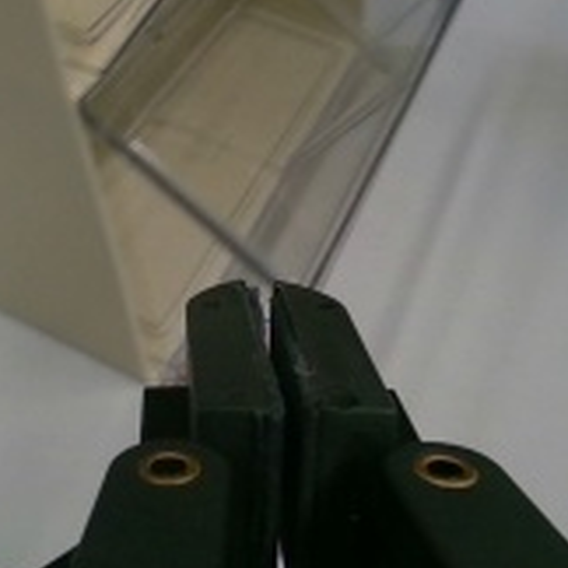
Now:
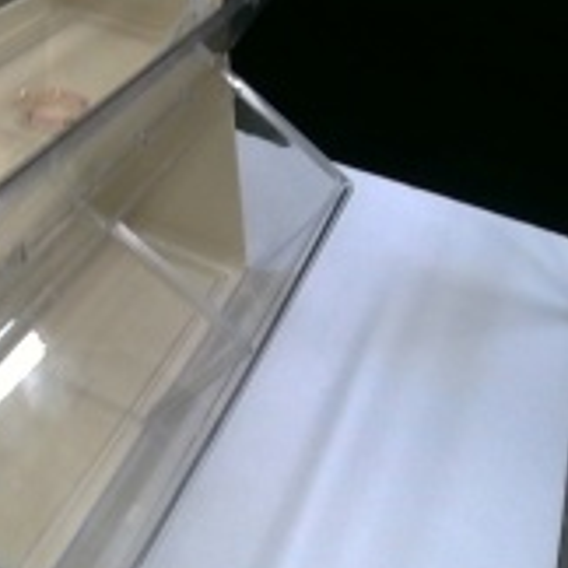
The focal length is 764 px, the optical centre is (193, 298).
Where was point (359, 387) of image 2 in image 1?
[477, 151]
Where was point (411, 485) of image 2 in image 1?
[530, 235]
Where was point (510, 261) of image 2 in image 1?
out of view
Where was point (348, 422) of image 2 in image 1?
[469, 180]
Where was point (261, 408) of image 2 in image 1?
[386, 166]
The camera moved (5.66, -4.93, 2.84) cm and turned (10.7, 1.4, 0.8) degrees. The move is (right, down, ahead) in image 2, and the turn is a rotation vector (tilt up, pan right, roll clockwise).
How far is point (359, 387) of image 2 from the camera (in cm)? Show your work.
Match in image 1: (477, 151)
Lens distortion: small
Corrected for the turn = (477, 151) rotated by (-10.7, -1.4, -0.8) degrees = (450, 292)
Disparity in y = 292 − 387 = -95 px
Pixels from centre = 292 − 298 = -6 px
Depth = (focal length × move down − pixels from centre × move ahead) / disparity = (764 × (-4.93) − (-6) × 2.84) / (-95) = (-3766.52 − (-17.04)) / (-95) = -3749.48 / (-95) = 39.5 cm
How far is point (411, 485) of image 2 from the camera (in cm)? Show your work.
Match in image 1: (530, 235)
Lens distortion: small
Corrected for the turn = (530, 235) rotated by (-10.7, -1.4, -0.8) degrees = (508, 373)
Disparity in y = 373 − 485 = -112 px
Pixels from centre = 373 − 298 = 75 px
Depth = (focal length × move down − pixels from centre × move ahead) / disparity = (764 × (-4.93) − 75 × 2.84) / (-112) = (-3766.52 − 213) / (-112) = -3979.52 / (-112) = 35.5 cm
